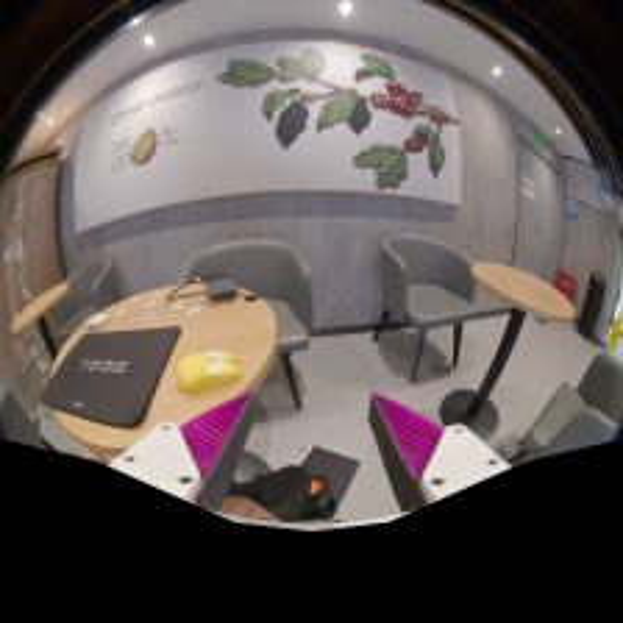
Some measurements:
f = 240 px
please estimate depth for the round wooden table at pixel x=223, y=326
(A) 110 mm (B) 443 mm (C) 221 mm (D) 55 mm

(B) 443 mm

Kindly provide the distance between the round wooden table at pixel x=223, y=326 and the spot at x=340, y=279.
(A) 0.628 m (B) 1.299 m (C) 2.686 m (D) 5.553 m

(B) 1.299 m

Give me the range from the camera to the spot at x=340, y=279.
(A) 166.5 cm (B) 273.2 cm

(A) 166.5 cm

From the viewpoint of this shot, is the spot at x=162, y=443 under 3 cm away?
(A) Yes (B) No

(B) No

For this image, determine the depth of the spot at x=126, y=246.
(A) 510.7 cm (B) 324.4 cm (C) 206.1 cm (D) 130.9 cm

(D) 130.9 cm

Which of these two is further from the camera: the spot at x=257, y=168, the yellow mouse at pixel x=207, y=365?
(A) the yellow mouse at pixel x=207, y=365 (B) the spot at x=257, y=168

(B) the spot at x=257, y=168

